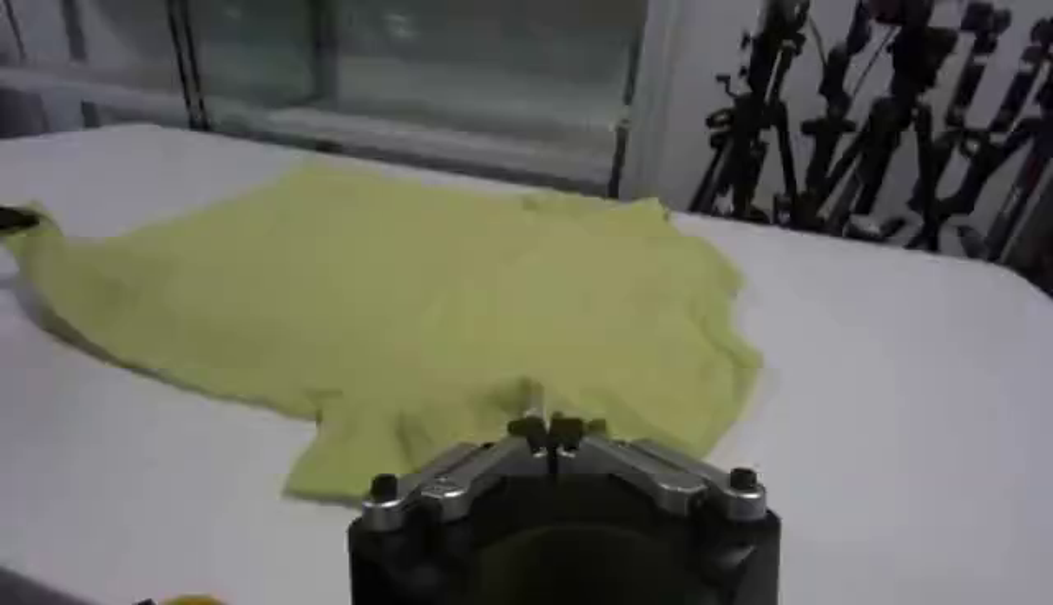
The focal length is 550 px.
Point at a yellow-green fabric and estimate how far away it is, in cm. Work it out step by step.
Location: (400, 309)
Opposite edges: (111, 355), (739, 281)
Size in pixels = √((739 - 111)² + (355 - 281)²) = 632 px
Real size ≈ 46.2 cm
Depth = focal length × real size / size in pixels = 550 × 46.2 / 632 = 40.2 cm
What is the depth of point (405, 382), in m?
0.314
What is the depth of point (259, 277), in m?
0.419
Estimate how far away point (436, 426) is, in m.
0.272
